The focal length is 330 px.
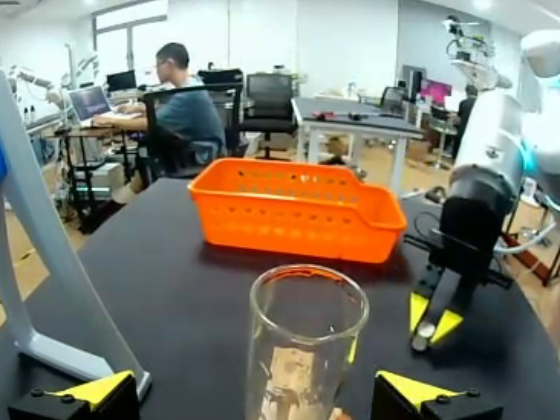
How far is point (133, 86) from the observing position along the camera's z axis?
5057mm

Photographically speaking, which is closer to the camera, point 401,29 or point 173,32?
point 401,29

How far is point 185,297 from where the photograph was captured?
0.354 metres

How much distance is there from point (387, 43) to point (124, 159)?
168.21 inches

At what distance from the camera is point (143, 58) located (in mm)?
5094

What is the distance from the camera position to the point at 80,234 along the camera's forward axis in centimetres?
196.6

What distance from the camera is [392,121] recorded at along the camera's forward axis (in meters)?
1.861

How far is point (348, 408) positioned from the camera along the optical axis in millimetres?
232

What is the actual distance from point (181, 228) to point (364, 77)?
16.322ft

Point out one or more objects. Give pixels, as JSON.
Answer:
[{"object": "clear glass tube", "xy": [296, 381]}]

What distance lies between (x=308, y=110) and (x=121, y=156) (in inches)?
66.39

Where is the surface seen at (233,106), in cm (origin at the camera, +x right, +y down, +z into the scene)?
(-20.8, -49.1, 145.6)

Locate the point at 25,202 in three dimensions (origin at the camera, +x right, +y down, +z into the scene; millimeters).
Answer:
(-153, -11, 153)

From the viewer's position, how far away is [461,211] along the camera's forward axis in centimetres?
28.5

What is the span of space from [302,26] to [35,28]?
4296mm

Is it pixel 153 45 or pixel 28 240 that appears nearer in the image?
pixel 28 240

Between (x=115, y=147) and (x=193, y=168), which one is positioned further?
(x=115, y=147)

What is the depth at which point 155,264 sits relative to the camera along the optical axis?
40.8cm
